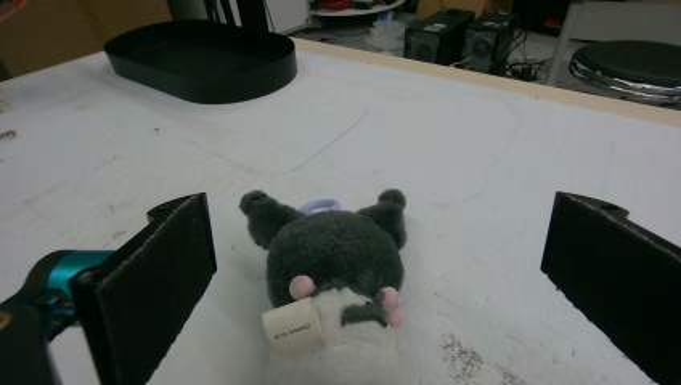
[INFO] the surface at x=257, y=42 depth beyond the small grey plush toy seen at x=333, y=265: 33.1 centimeters.
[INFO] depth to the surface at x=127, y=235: 23.1 centimeters.
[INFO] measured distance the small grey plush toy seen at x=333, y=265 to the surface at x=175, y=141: 24.3 centimeters.
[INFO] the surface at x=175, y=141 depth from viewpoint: 32.0 centimeters.
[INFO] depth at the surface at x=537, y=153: 27.3 centimeters.
